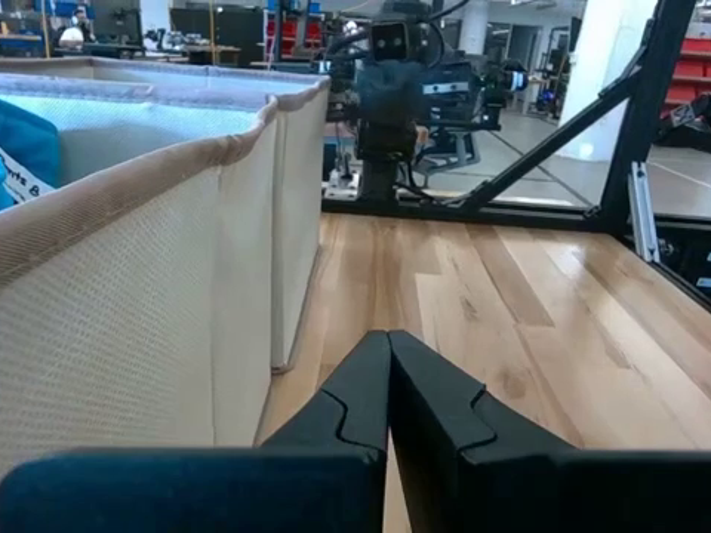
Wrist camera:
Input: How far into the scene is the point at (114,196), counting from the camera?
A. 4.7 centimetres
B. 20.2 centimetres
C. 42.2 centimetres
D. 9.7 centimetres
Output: D
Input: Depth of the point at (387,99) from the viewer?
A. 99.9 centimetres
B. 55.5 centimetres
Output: B
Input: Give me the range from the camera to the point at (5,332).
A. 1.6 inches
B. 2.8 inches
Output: B
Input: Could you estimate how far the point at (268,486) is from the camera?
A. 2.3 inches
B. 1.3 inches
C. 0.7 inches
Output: B
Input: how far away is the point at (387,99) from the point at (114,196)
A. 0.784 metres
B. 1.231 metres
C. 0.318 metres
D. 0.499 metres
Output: D
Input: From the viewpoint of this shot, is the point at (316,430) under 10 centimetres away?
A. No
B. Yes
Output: B
